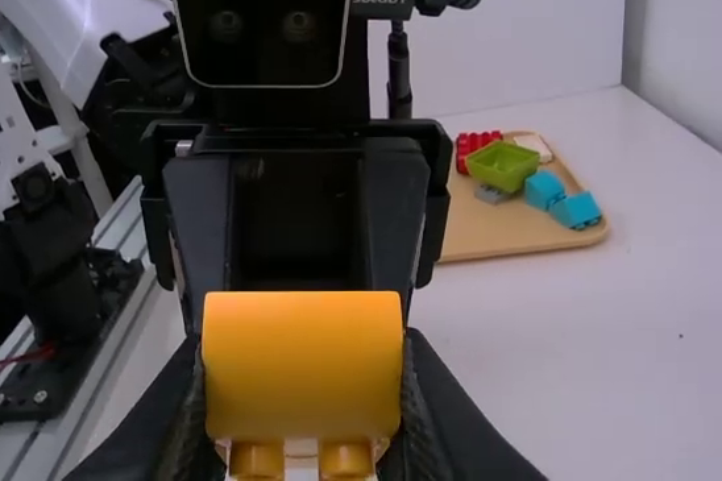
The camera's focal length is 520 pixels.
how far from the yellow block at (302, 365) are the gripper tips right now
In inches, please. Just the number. 0.7
